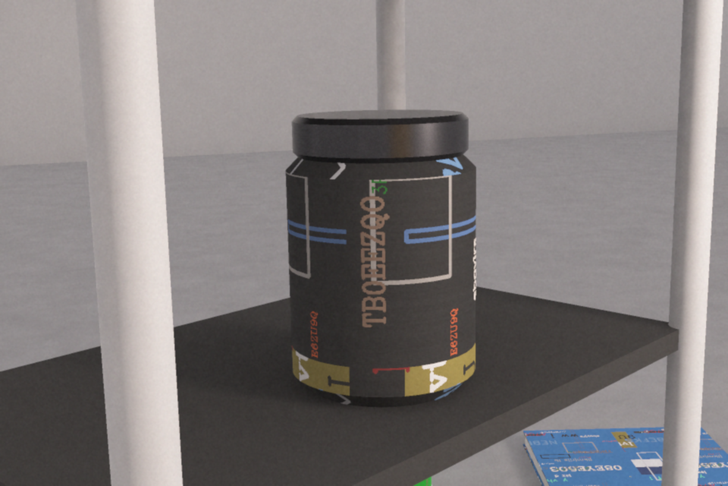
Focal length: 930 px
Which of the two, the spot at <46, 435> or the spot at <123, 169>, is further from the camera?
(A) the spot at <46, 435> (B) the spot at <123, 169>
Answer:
A
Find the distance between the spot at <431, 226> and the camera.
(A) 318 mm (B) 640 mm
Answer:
A
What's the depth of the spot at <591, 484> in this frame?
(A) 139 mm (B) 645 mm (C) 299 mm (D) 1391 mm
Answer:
B
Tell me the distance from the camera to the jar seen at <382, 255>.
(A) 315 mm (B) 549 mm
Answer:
A
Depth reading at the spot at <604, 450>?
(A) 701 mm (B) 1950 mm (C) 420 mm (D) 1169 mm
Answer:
A
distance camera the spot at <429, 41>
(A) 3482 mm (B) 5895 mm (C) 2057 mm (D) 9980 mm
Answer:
A
